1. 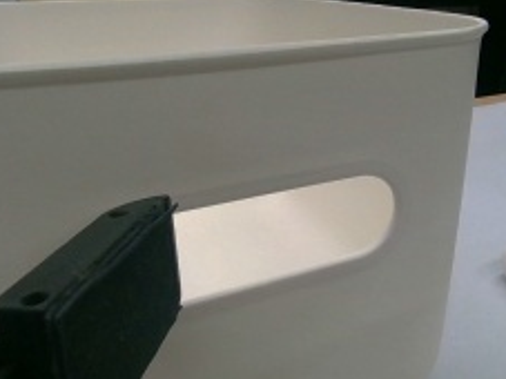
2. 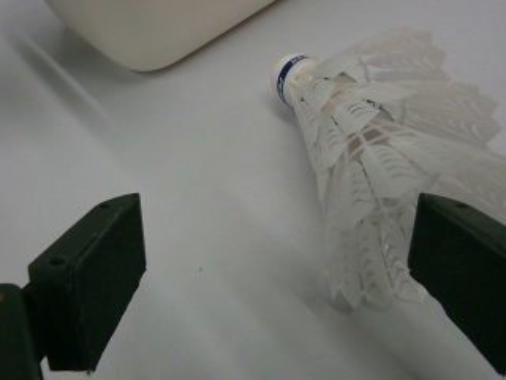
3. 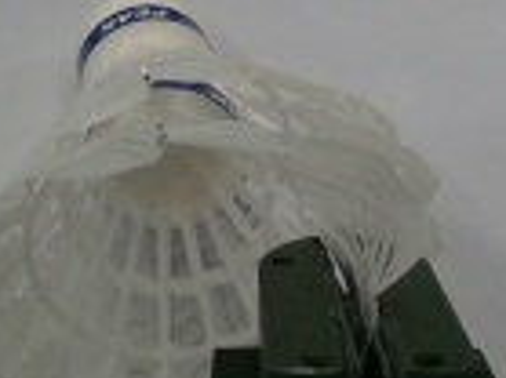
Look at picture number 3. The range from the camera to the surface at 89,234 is 128 mm.
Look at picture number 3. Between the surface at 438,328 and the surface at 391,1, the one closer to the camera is the surface at 438,328.
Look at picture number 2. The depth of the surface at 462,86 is 169 mm.
